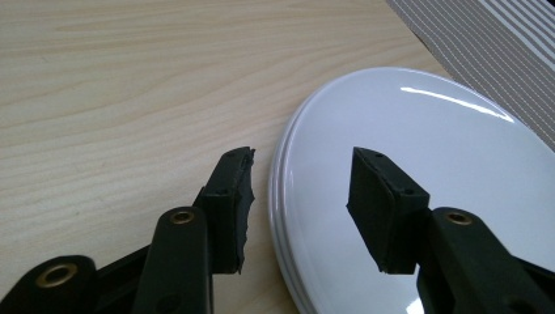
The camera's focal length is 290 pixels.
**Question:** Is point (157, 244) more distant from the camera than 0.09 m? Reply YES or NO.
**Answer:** NO.

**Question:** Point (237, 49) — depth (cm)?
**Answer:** About 21.5 cm.

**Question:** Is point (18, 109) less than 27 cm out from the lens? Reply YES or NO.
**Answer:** YES.

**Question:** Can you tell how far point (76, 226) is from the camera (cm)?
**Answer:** About 13.3 cm.

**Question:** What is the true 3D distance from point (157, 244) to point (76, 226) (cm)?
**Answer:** 10.2 cm or so.

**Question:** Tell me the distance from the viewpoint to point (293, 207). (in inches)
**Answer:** About 5.5 in from the camera.

